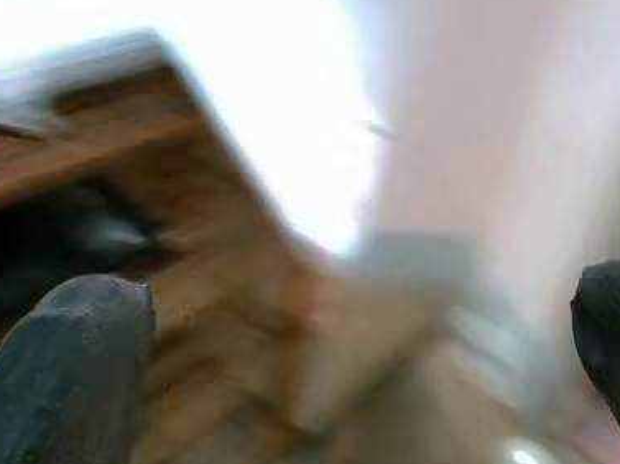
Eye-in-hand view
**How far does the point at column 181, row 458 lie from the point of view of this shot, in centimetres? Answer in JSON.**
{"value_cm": 81.1}

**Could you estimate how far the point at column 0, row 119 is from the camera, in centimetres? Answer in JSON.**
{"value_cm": 45.8}

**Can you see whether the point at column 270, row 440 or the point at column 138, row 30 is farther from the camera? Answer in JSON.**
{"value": "point at column 270, row 440"}

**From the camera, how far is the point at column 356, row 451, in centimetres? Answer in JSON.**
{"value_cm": 99.5}

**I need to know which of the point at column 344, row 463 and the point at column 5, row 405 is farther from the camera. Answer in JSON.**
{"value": "point at column 344, row 463"}

